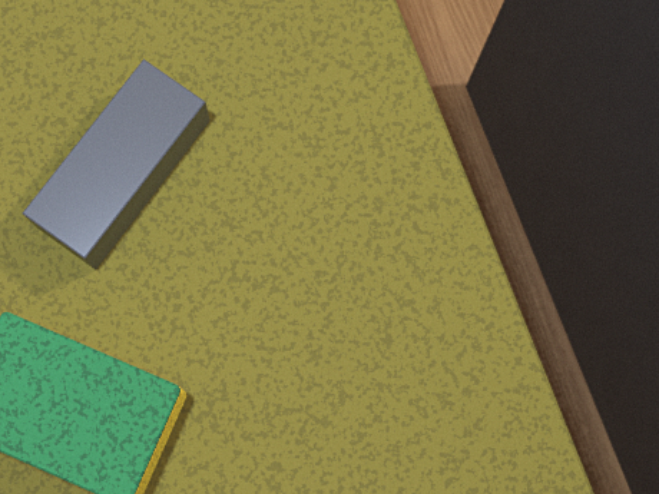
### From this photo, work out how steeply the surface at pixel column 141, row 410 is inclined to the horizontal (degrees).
About 0°

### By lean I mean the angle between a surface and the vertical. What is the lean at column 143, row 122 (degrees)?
About 90°

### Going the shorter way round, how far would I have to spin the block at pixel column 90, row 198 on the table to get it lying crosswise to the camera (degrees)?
About 55°

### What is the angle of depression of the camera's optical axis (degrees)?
About 78°

